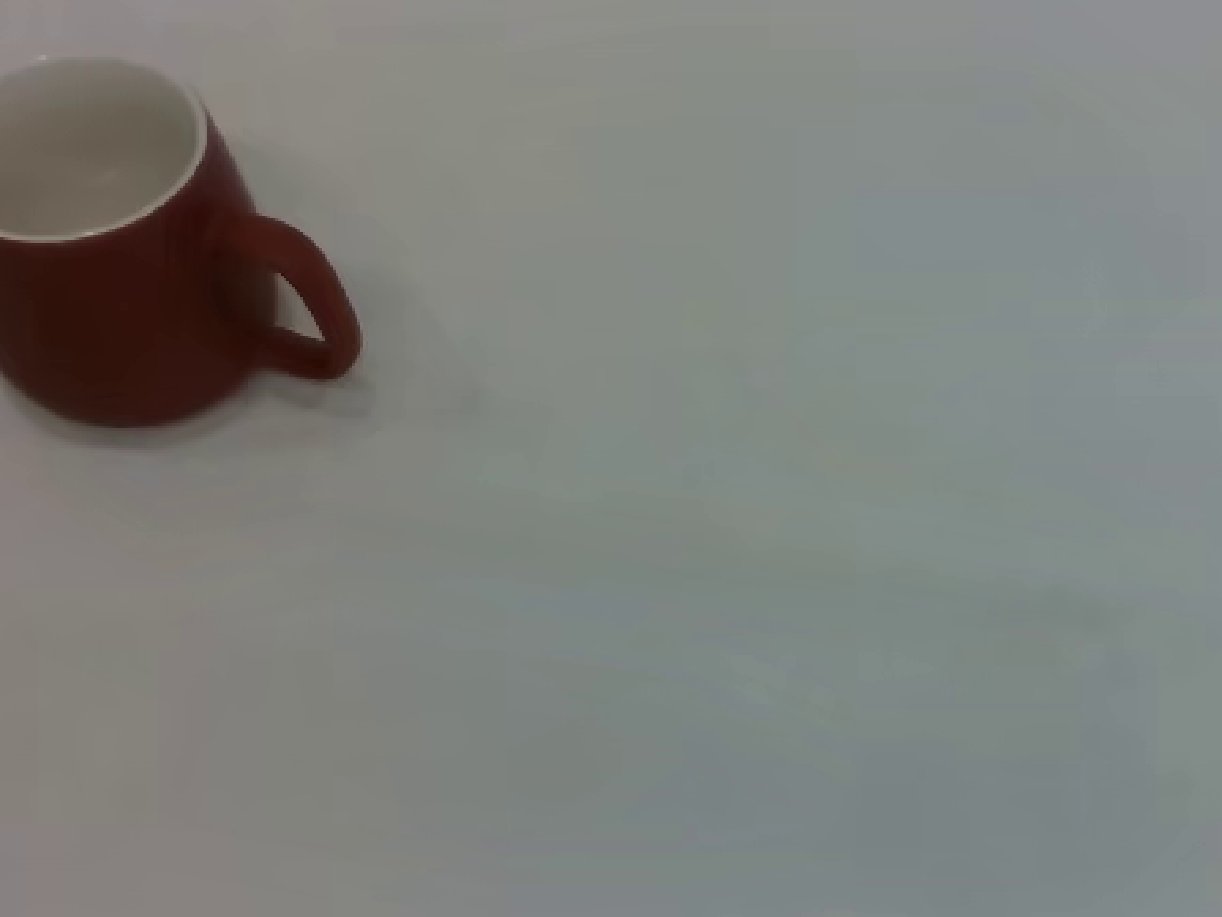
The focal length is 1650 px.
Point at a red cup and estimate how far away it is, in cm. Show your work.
Pixel: (132, 263)
Edge pixels: (171, 80), (171, 421)
Size in pixels = 421 − 80 = 341 px
Physical size ≈ 10.7 cm
Depth = focal length × physical size / size in pixels = 1650 × 10.7 / 341 = 51.8 cm
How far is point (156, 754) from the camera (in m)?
0.497
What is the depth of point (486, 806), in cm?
49.6
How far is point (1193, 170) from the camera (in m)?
0.654
